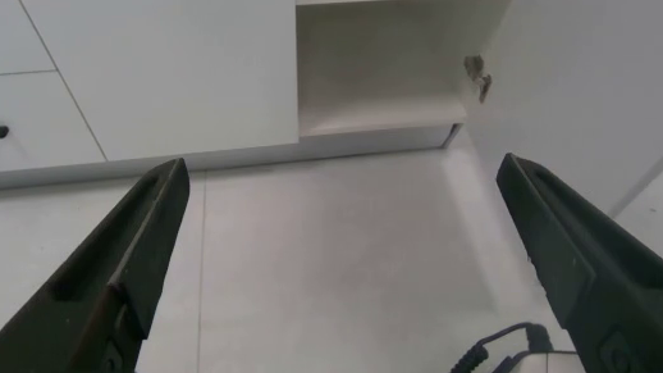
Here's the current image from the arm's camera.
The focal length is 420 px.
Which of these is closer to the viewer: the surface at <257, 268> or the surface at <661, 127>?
the surface at <661, 127>
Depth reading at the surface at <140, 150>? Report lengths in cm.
81 cm
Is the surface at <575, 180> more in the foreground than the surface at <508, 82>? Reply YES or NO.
YES
